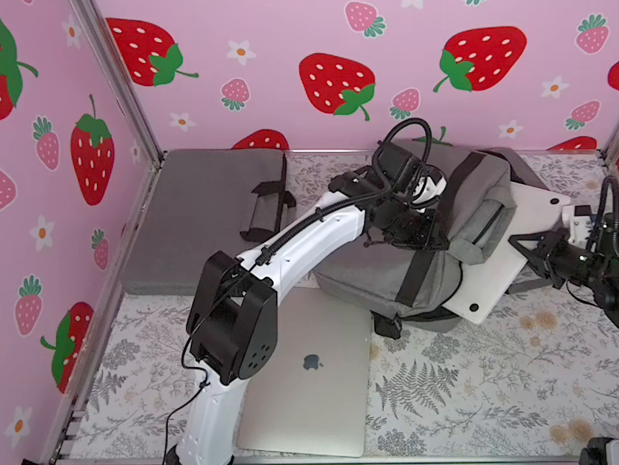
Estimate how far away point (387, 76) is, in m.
1.108
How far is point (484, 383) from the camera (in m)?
0.874
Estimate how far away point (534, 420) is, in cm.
83.2
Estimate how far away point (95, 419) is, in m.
0.835
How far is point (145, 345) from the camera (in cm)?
91.9
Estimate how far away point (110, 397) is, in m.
0.860
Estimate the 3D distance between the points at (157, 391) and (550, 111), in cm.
105.2
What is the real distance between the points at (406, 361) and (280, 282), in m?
0.457
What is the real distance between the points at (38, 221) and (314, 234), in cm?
55.4
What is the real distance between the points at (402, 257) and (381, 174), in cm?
24.6
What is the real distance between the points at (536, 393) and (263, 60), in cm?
87.1
